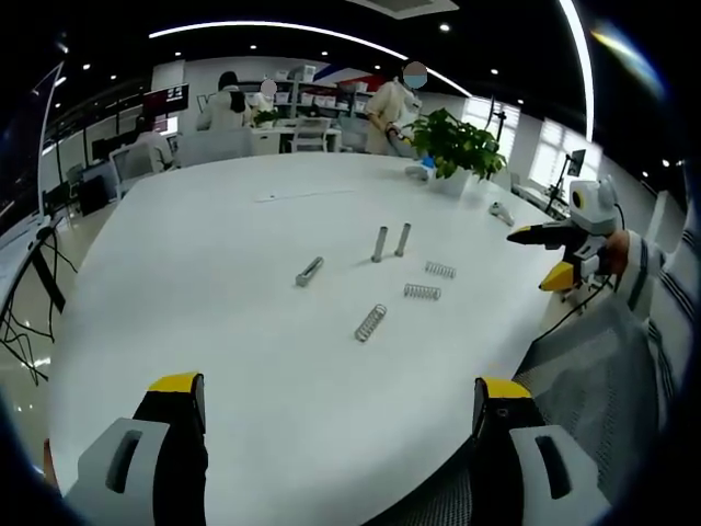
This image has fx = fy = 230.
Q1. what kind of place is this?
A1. it looks like an open office or lab with desks, chairs and people in the background.

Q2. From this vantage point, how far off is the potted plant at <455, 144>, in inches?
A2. Roughly 26.1 inches.

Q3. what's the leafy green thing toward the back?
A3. a potted plant

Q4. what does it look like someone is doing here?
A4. it looks like small metal parts are being set out to be handled or put together with grippers.

